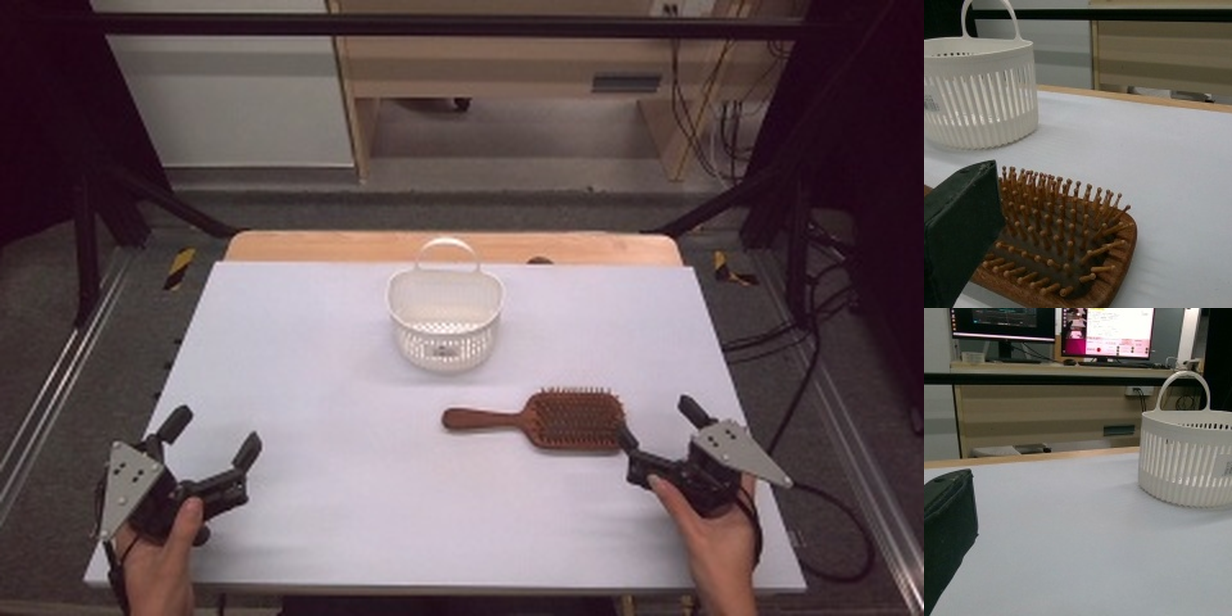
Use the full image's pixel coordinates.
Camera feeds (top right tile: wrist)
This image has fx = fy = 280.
Give the 3D distance separating the spot at (1131, 58) and the hairbrush at (1047, 236).
Answer:
140 cm
The spot at (1116, 109) — depth?
Answer:
40 cm
Answer this for the image: the hairbrush at (1047, 236) closer to the camera than the spot at (1097, 182)?
Answer:
yep
Not the pixel distance, the real one: how far is the spot at (1116, 109) from the spot at (931, 59)?
Answer:
24 cm
What's the depth of the spot at (1102, 143) in this frame?
Answer:
31 cm
Check whether the distance from the camera to the spot at (1178, 113) exceeds 60 cm.
Answer:
nope
What distance is the spot at (1181, 64) from the camera at?
Answer:
132 cm
Let me know whether the spot at (931, 59) is farther from the camera than 35 cm.
Answer:
nope
